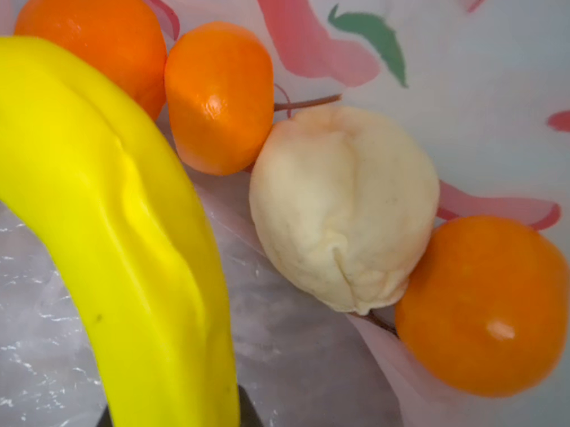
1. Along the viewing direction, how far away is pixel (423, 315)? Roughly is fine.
16 centimeters
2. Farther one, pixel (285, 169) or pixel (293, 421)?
pixel (293, 421)
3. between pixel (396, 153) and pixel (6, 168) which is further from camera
pixel (396, 153)
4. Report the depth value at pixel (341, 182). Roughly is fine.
14 centimeters
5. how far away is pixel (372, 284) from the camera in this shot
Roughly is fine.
15 centimeters
